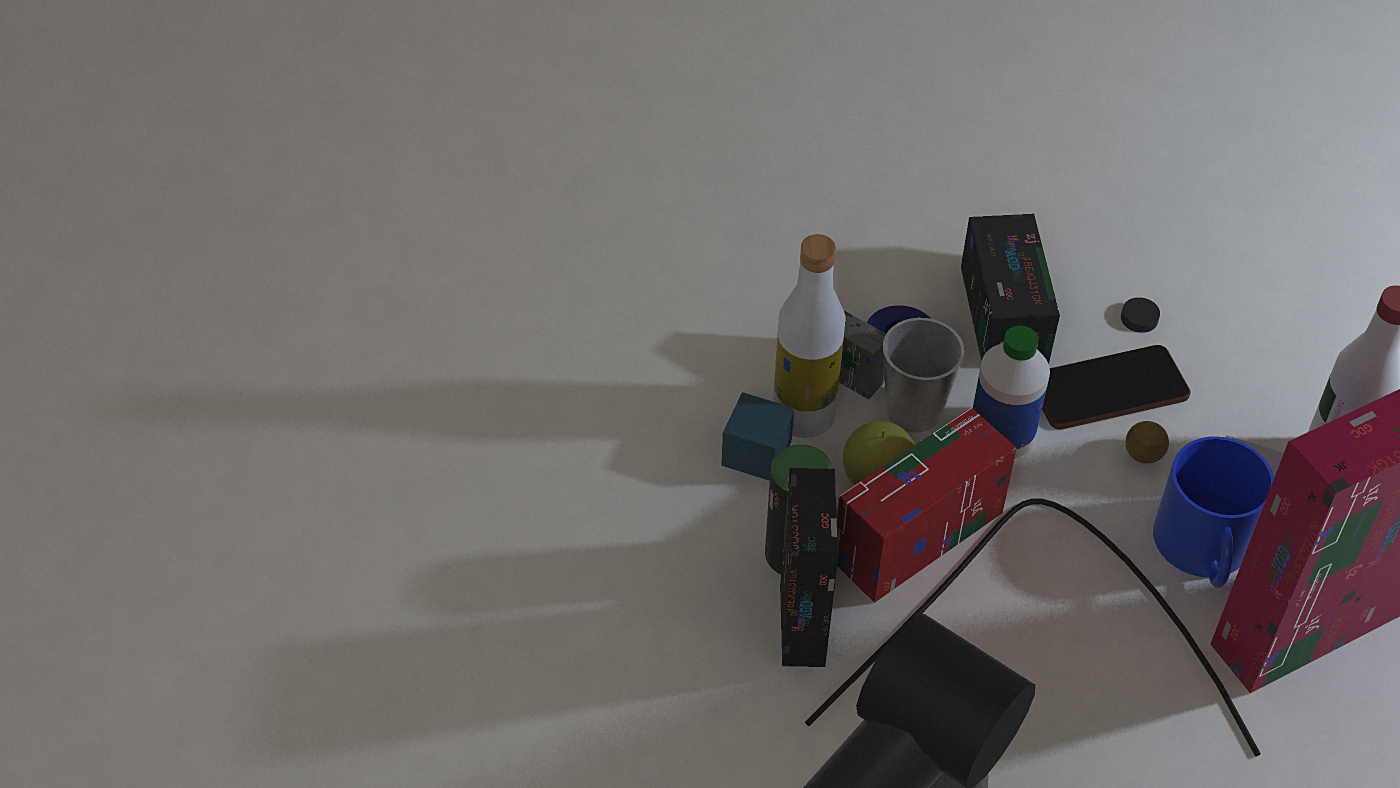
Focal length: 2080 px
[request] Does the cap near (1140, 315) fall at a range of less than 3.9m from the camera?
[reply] Yes
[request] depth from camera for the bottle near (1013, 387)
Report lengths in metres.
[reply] 1.87m
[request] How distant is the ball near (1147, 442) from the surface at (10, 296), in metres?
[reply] 1.11m
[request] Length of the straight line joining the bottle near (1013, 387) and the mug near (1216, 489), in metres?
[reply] 0.21m
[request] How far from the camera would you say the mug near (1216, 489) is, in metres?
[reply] 1.90m
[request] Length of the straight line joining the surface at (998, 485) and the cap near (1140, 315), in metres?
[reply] 0.30m
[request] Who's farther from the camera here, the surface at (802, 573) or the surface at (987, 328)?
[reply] The surface at (987, 328)
